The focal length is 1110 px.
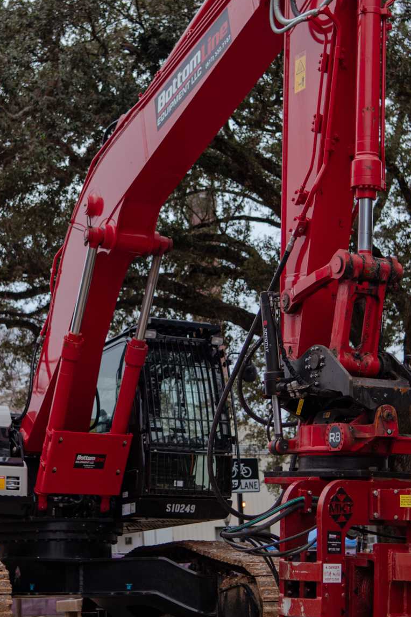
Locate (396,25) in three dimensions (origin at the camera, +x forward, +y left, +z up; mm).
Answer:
(15334, -2637, 3902)

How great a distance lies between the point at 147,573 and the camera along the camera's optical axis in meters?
9.82

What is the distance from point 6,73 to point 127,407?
758 cm

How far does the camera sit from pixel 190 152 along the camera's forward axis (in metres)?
8.58

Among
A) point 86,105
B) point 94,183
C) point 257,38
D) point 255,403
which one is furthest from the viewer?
point 255,403

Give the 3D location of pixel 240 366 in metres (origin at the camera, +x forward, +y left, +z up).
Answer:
(6.61, -0.21, -0.34)

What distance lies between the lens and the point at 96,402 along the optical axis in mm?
10290

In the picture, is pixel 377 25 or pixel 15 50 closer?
pixel 377 25

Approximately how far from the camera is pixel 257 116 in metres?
16.4

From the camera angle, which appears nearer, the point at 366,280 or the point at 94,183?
the point at 366,280

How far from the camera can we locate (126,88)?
1558 cm

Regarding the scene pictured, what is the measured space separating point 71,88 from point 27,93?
2.16 feet

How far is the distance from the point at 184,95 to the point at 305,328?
265 centimetres

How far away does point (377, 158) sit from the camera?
623 centimetres

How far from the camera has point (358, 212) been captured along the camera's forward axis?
20.6 ft

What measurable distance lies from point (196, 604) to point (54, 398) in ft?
7.09

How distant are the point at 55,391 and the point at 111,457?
2.56 feet

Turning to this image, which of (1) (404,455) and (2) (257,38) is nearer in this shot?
(1) (404,455)

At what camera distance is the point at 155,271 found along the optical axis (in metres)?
9.22

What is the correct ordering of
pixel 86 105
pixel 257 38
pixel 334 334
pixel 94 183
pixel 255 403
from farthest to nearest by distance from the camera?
pixel 255 403
pixel 86 105
pixel 94 183
pixel 257 38
pixel 334 334

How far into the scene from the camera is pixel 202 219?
1872cm

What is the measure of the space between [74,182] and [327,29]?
10347 millimetres

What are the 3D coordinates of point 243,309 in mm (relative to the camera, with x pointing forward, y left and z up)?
(18022, -622, -12)
